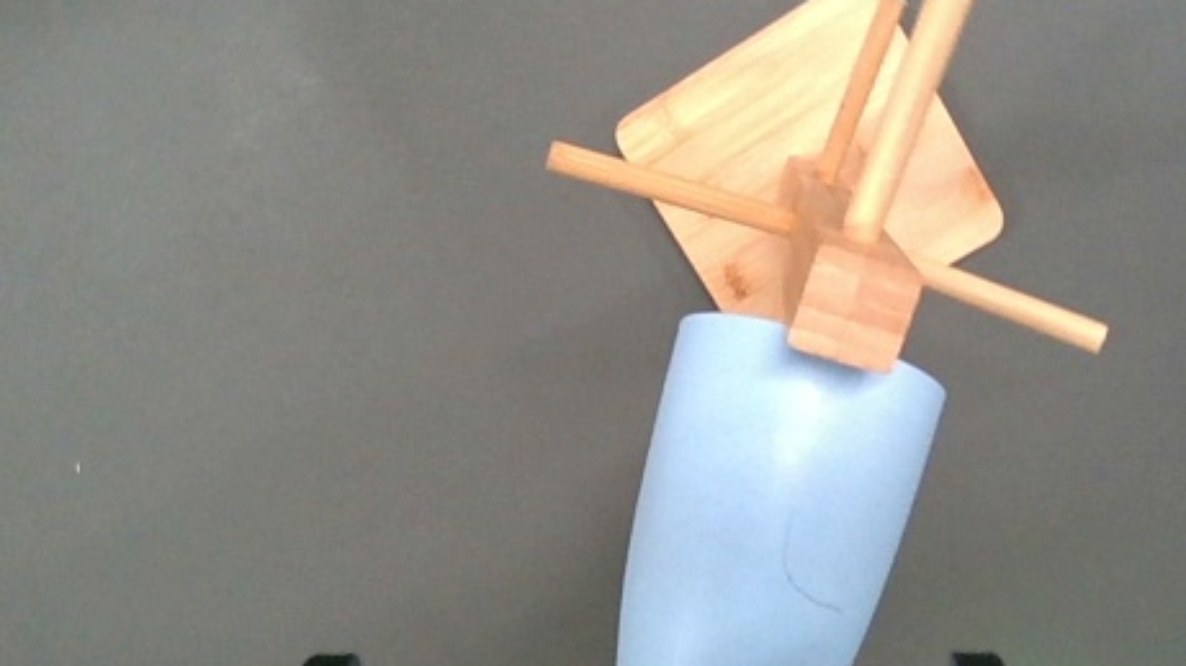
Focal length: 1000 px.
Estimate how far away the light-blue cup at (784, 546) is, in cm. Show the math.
Real size ≈ 6.7 cm
Edges: (638, 507), (887, 574)
Size in pixels = √((887 − 638)² + (574 − 507)²) = 258 px
Distance = focal length × real size / size in pixels = 1000 × 6.7 / 258 = 26.0 cm
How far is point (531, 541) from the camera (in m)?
0.615
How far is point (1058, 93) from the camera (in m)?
0.538
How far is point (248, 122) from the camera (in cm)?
56.3
